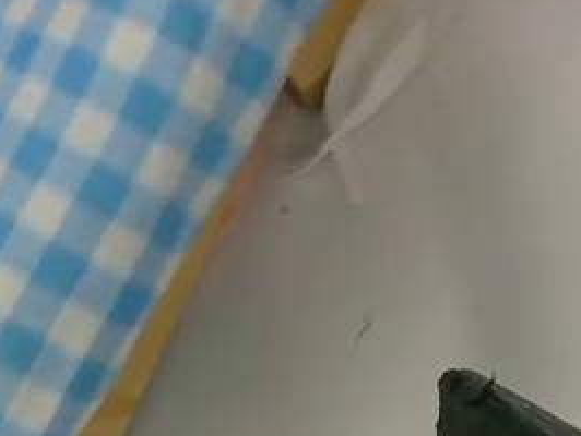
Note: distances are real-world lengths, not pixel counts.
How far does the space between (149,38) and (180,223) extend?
0.156 feet

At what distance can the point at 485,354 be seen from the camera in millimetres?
309

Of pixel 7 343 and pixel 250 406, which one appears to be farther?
pixel 250 406

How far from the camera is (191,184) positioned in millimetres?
215

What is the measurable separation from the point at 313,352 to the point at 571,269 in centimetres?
9.8

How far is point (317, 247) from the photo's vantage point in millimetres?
338

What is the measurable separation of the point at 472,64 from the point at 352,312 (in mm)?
106

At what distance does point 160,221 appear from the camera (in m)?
0.21

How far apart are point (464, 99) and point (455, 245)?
0.188ft

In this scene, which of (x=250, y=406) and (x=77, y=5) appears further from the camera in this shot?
(x=250, y=406)

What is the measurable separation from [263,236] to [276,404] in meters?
0.07

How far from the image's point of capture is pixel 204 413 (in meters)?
0.33

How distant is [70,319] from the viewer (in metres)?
0.21

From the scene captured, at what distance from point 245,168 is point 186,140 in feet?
0.46

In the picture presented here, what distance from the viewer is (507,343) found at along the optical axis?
0.31m

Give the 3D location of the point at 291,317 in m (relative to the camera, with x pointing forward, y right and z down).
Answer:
(0.334, 0.000, 0.040)

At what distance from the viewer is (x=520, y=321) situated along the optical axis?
1.014ft

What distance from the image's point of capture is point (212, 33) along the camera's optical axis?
8.36 inches

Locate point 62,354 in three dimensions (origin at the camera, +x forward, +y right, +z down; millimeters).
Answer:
(208, -58, 35)

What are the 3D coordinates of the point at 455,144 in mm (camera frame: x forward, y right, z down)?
(333, 62, -27)
